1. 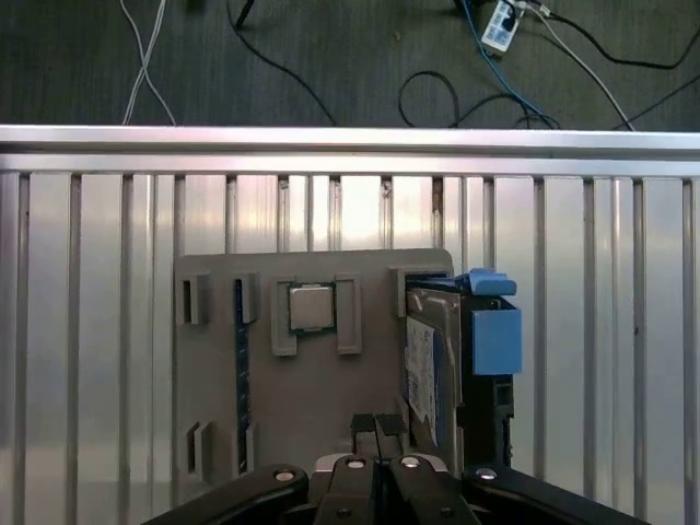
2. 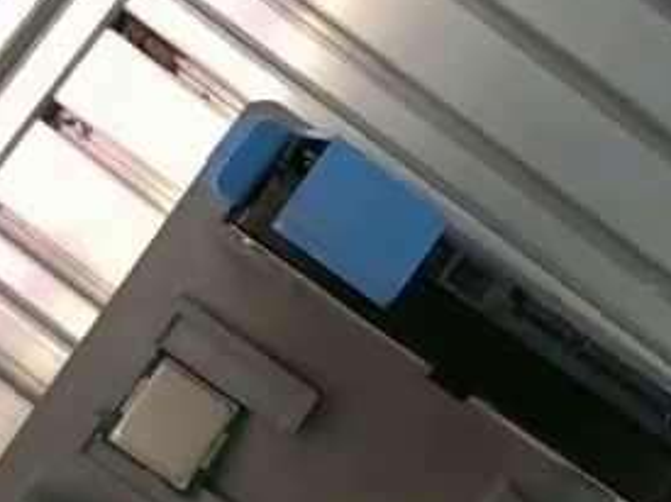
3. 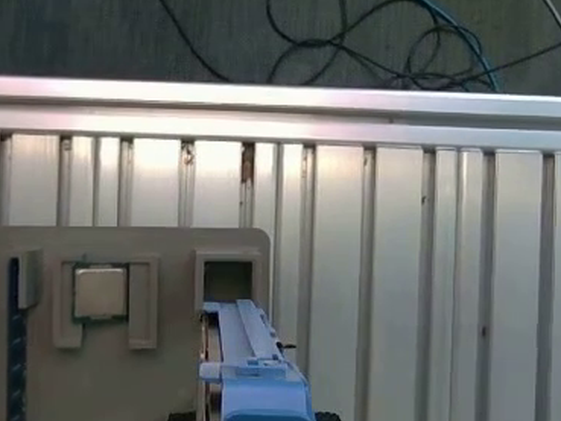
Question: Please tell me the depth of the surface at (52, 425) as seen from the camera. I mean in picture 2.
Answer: 0.326 meters.

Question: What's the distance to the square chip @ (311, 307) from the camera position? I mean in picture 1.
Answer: 0.315 meters.

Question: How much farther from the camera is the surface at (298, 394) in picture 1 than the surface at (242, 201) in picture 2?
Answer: 0.148 meters.

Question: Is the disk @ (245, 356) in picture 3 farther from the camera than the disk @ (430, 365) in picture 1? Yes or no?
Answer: No.

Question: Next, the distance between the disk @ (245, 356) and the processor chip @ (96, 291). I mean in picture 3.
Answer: 0.232 meters.

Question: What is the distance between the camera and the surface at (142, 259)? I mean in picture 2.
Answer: 0.327 meters.

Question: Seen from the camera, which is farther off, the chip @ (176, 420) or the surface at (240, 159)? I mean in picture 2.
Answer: The chip @ (176, 420).

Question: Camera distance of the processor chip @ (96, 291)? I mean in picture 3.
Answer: 0.366 meters.

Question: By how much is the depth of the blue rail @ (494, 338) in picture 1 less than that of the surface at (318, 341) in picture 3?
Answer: 0.225 meters.

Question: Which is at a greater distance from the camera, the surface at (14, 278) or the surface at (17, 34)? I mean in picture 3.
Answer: The surface at (17, 34).

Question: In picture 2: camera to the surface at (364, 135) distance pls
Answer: 0.336 meters.

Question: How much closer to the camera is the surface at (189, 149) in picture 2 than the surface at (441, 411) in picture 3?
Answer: 0.076 meters.

